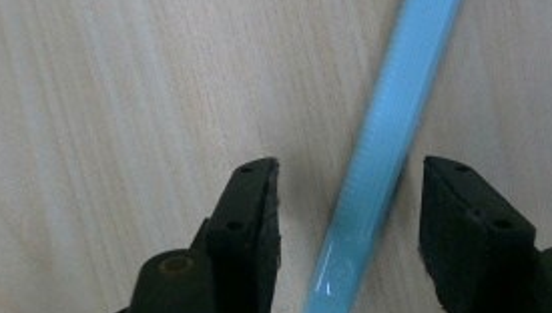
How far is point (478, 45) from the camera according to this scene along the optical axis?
10.4 cm

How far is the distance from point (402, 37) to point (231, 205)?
0.188 ft

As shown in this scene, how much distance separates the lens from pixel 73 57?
0.395 feet

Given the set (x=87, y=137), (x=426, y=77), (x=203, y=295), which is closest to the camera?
(x=203, y=295)

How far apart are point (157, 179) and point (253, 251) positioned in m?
0.06

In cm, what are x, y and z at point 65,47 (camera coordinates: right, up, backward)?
(-5.6, 2.9, -12.0)

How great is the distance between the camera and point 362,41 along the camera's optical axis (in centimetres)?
10.8

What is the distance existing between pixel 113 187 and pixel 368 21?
0.08m

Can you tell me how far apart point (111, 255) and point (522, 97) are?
0.12m

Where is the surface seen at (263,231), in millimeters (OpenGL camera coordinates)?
(-2, -14, -79)

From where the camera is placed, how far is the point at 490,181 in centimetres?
10.8

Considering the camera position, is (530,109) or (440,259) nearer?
(440,259)

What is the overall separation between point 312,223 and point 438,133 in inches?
1.61

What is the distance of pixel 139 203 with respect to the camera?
0.407ft

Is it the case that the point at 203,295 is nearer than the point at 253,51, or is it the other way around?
the point at 203,295

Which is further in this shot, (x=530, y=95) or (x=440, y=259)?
(x=530, y=95)

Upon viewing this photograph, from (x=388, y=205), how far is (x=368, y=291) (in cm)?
2.5

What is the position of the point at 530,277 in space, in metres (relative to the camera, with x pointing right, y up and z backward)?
(0.039, -0.019, -0.063)

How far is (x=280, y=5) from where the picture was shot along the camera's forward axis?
0.11 metres

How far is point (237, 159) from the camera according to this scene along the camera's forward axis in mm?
118

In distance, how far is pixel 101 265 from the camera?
129mm

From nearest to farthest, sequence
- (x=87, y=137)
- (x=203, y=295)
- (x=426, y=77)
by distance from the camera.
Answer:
(x=203, y=295), (x=426, y=77), (x=87, y=137)

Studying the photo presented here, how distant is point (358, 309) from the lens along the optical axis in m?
0.12
